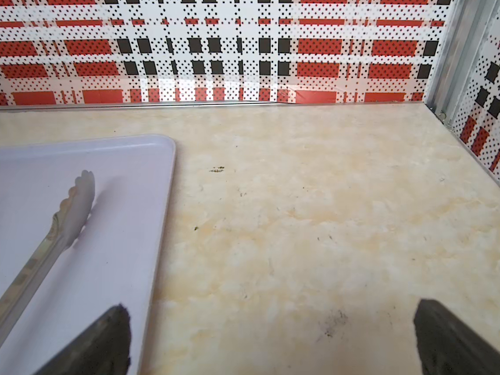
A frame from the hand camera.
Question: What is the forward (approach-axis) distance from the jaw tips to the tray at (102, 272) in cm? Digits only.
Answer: 10.4

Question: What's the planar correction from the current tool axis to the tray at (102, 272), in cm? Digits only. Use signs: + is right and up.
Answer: [-12.8, -8.6]

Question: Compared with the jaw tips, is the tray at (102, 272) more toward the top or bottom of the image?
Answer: top

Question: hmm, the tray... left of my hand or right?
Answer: left

